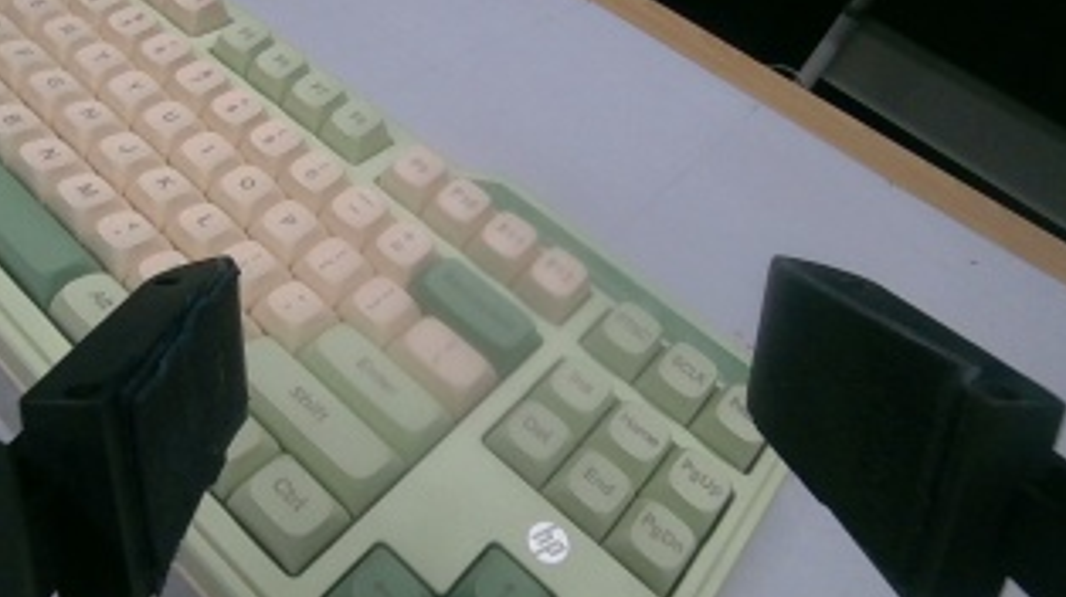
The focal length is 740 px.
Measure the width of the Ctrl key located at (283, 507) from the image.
2.2 cm
